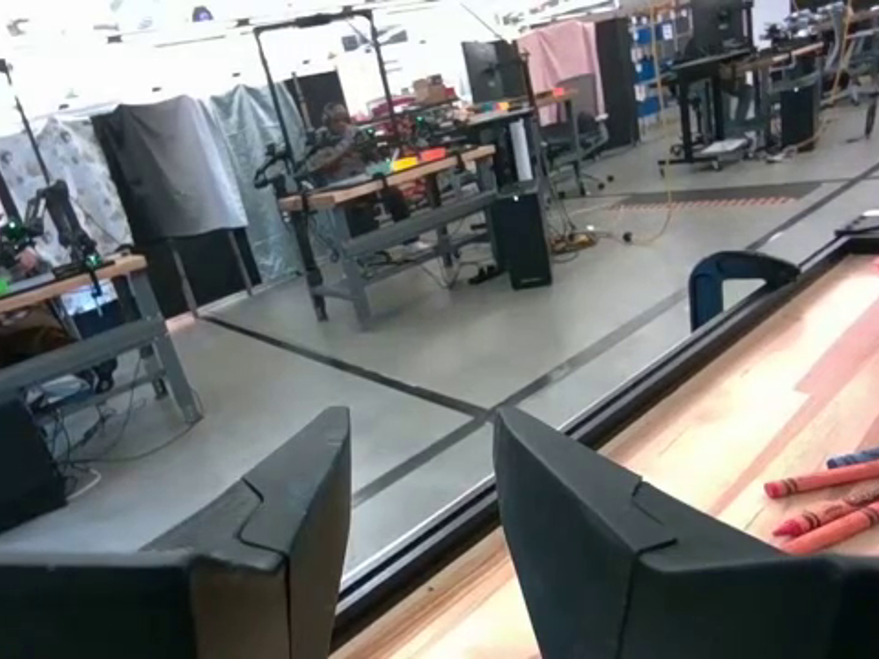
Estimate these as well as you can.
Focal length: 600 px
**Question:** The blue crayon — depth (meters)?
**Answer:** 0.345

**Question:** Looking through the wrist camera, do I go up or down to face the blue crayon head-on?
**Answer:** down

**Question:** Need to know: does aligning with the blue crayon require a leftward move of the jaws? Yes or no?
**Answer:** no

